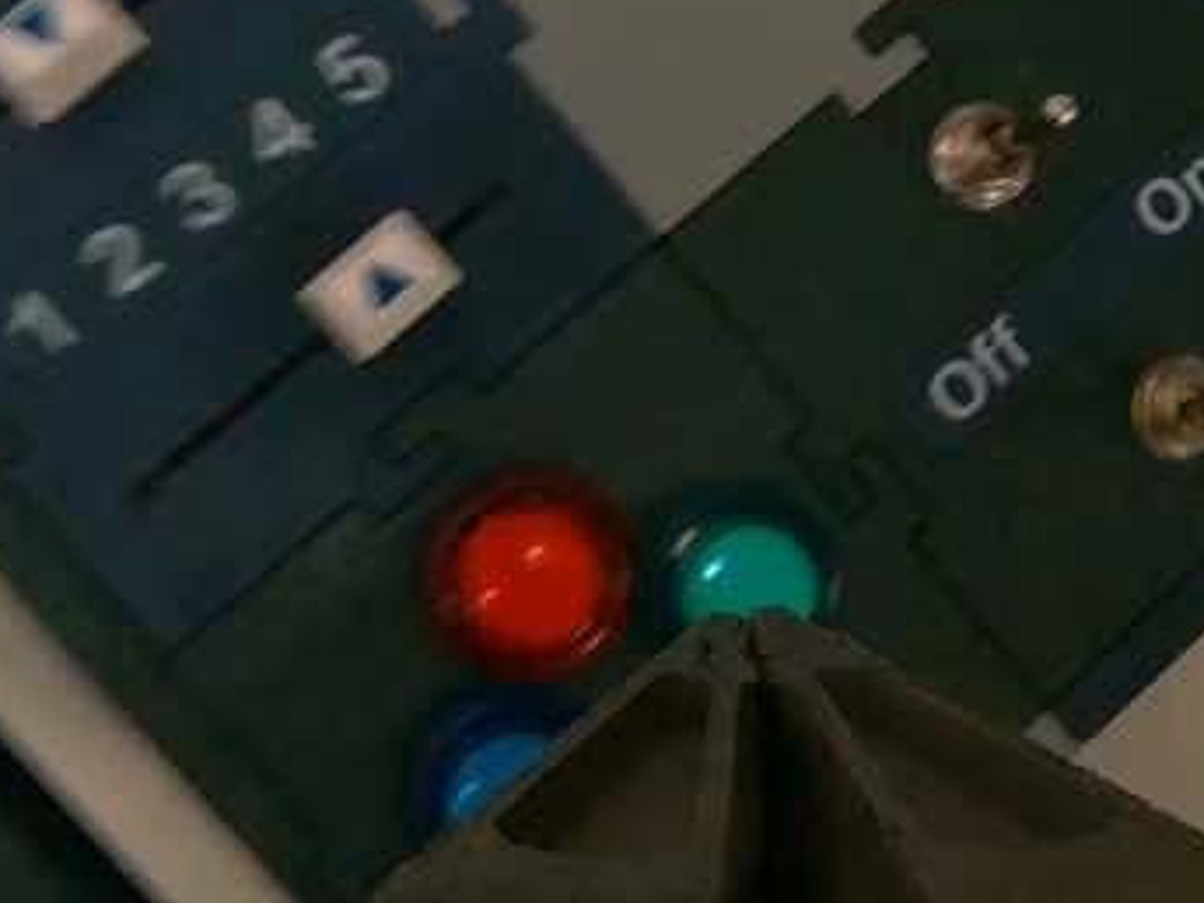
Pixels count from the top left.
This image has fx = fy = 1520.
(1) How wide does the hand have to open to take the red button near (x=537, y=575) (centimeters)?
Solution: 2.9 centimeters.
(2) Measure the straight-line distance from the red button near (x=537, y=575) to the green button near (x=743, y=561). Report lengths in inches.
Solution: 1.2 inches.
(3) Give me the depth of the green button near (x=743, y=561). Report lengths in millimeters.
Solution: 232 millimeters.
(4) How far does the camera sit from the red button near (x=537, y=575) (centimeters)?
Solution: 22.6 centimeters.
